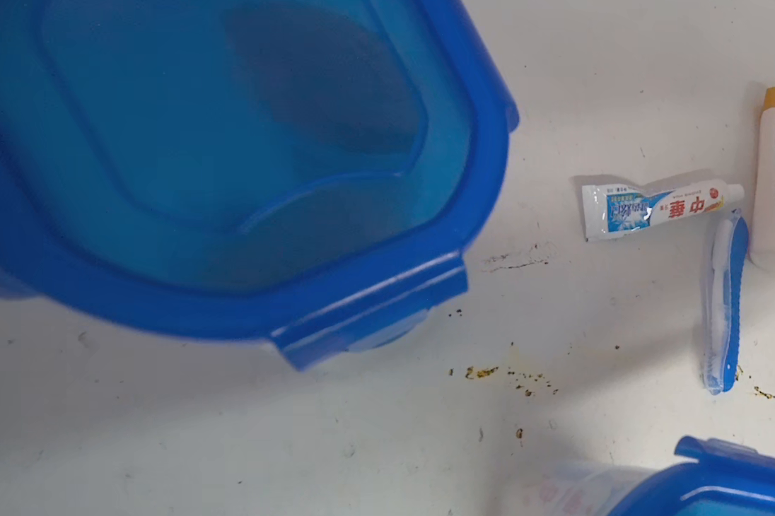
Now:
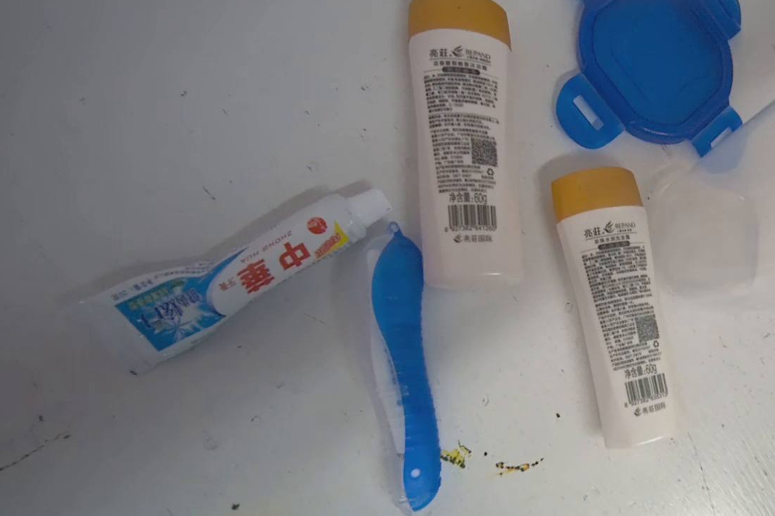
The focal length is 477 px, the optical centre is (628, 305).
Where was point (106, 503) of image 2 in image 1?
[559, 310]
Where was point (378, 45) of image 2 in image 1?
[737, 104]
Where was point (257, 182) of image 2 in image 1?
[666, 156]
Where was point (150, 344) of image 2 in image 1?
[607, 226]
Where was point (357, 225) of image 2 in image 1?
[728, 201]
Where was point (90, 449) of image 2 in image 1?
[558, 274]
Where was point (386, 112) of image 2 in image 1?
[734, 143]
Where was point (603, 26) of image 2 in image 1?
out of view
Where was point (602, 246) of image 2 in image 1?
out of view
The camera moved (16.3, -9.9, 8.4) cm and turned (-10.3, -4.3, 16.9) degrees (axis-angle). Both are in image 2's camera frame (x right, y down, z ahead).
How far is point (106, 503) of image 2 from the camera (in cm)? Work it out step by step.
Match in image 1: (559, 310)
Lens distortion: small, but non-square pixels can throw off triangulation
Depth ≈ 16.7 cm
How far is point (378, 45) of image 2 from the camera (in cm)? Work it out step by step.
Match in image 1: (737, 104)
Lens distortion: small, but non-square pixels can throw off triangulation
Depth ≈ 21.3 cm
